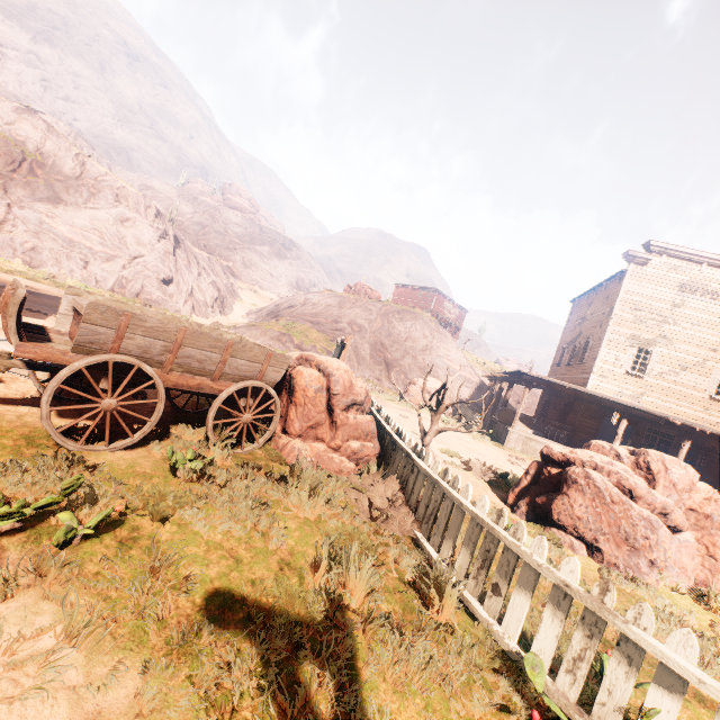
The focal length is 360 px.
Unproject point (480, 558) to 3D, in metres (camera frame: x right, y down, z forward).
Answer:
(1.18, 1.95, 3.53)

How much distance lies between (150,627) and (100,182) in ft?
129

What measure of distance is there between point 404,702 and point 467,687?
0.58 m

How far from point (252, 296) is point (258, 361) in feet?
161

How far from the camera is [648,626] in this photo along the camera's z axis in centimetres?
238

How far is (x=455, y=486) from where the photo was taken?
4.18 metres

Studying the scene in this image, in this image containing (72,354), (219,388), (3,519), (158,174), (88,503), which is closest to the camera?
(3,519)

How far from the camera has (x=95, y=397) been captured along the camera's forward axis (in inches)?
156

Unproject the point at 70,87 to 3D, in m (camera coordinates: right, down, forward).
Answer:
(-59.19, -55.75, 73.56)

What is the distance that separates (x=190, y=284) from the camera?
113 ft

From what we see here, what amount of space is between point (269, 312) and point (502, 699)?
1555 inches

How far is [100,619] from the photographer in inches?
85.4

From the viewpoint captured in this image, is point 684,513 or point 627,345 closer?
point 684,513

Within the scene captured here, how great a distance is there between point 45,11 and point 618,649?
13053 cm

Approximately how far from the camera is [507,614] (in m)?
3.13

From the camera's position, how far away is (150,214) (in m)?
32.8

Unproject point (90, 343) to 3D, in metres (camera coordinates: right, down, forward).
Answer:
(-2.94, -0.18, 3.93)

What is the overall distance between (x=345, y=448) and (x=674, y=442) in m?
21.2

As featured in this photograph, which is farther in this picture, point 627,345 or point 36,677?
point 627,345

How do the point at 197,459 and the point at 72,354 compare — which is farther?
the point at 197,459

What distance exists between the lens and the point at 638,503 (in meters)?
5.94

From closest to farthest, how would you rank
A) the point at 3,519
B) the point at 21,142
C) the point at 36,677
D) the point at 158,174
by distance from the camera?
the point at 36,677 → the point at 3,519 → the point at 21,142 → the point at 158,174

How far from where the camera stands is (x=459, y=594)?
3520mm
